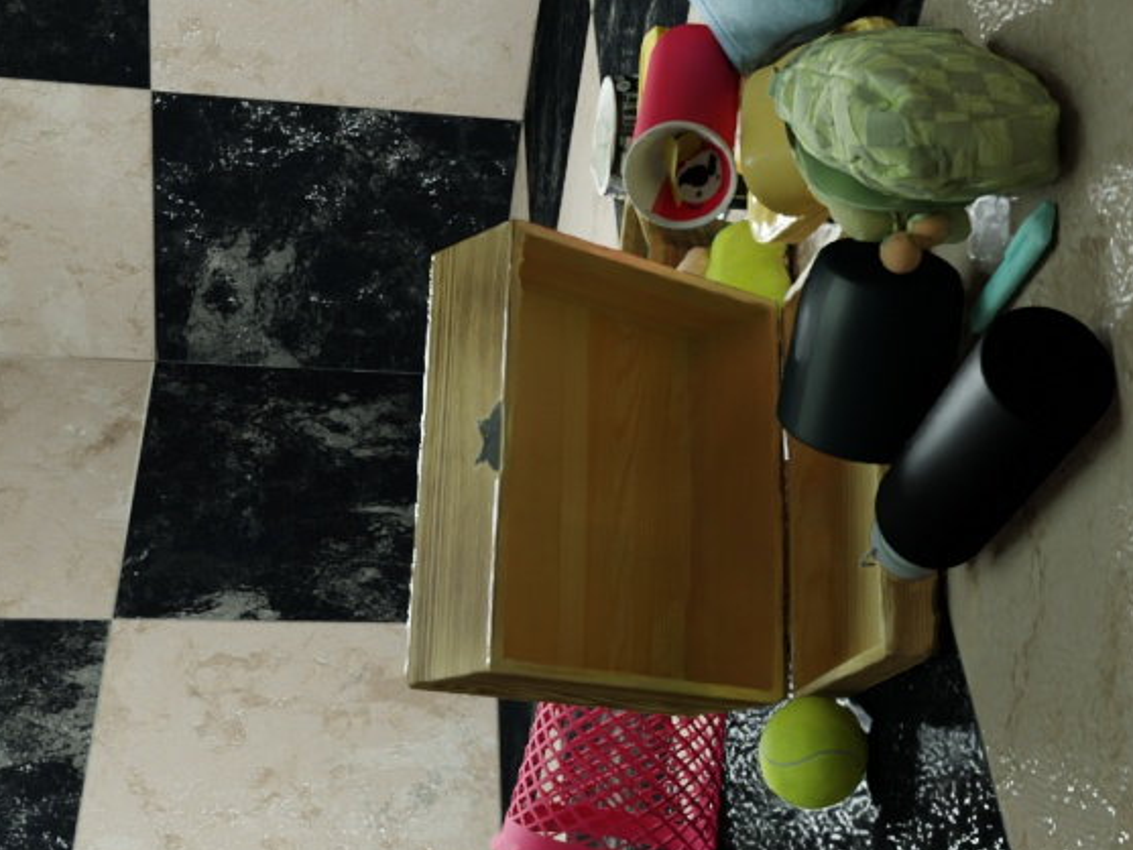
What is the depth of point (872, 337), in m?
0.935
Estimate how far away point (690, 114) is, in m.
1.399
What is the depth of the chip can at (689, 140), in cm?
123.5
